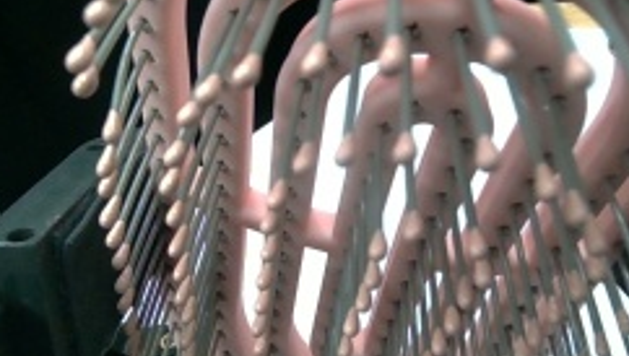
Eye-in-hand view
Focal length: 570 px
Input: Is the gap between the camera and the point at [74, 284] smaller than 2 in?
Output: no
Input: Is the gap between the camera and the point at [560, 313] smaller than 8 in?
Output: yes
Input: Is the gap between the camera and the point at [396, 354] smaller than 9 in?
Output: yes
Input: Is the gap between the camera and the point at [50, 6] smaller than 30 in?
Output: no
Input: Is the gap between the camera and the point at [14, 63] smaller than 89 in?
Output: yes
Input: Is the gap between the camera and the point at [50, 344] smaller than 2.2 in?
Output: no
